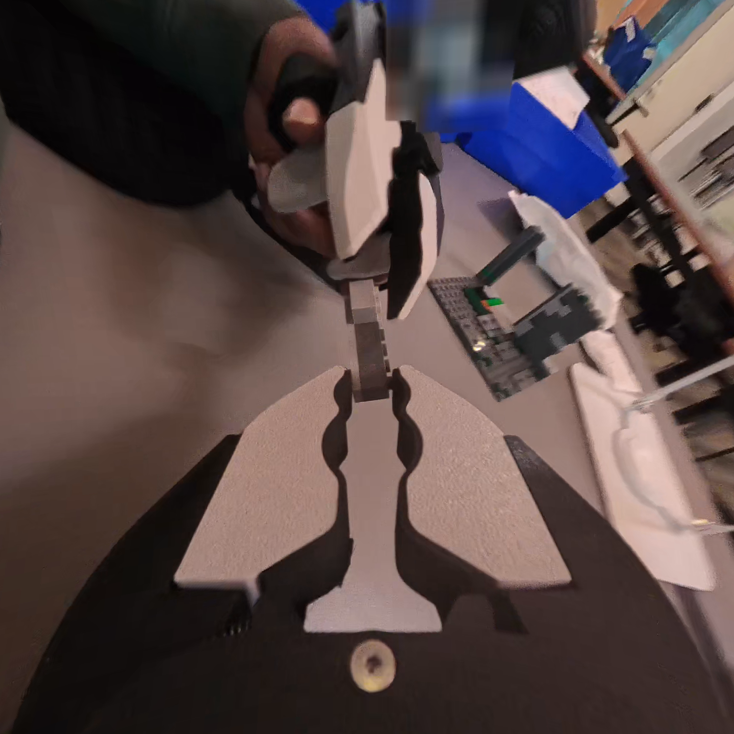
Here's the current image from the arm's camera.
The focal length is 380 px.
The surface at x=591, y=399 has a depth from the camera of 41.6 cm.
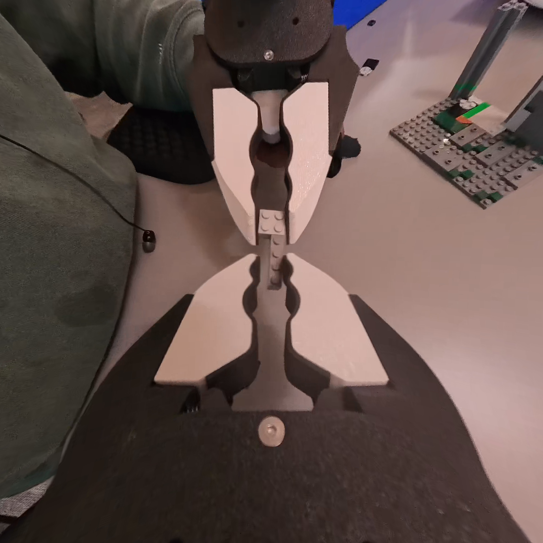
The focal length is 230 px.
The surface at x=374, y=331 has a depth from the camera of 7.9 cm.
